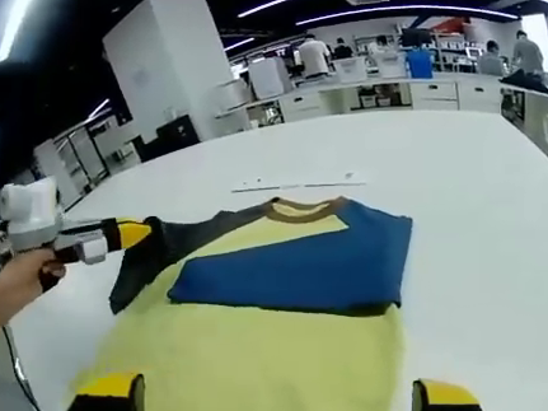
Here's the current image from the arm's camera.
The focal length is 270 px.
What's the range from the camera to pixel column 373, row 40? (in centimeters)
531

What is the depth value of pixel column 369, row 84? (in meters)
1.98

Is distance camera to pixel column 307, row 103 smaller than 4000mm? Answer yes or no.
yes

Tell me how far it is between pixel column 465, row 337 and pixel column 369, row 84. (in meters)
2.23

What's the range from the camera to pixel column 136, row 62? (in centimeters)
259

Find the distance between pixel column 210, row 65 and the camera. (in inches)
115

